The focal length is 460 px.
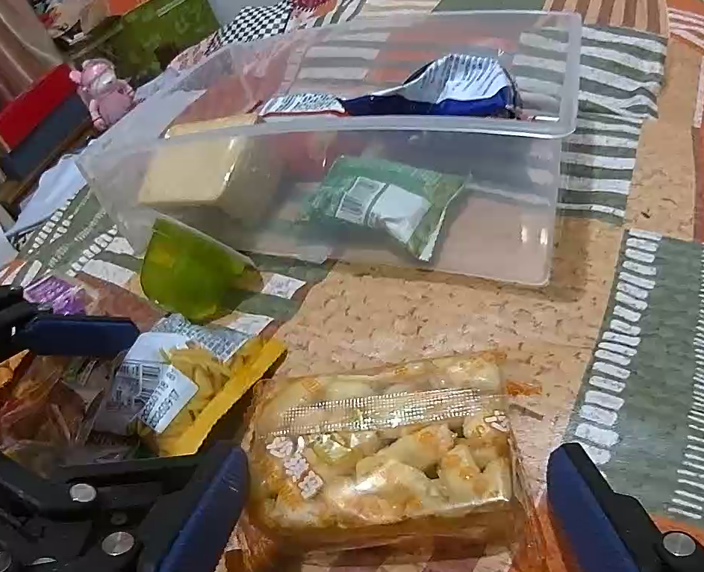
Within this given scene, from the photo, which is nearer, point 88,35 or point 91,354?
point 91,354

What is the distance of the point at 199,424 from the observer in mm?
147

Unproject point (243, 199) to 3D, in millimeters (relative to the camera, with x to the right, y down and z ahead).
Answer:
(-50, -40, 208)

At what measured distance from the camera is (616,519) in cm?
6.9

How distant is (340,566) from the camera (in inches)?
4.43

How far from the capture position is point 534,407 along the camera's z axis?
5.42 inches

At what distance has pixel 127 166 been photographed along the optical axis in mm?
220

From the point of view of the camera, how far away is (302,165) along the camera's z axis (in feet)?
0.577

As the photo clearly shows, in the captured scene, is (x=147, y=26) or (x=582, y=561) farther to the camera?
(x=147, y=26)

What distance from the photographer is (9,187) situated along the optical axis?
0.976m

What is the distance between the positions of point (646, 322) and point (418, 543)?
0.114 metres

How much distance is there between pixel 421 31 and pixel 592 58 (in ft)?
0.498

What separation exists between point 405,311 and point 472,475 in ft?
0.301

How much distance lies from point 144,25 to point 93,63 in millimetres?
549

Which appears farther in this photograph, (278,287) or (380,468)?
(278,287)

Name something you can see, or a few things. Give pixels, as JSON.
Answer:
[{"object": "clear plastic bin", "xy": [551, 197]}]

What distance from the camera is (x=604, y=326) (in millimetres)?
151

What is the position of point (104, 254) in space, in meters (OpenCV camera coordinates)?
(-0.179, -0.027, 0.301)
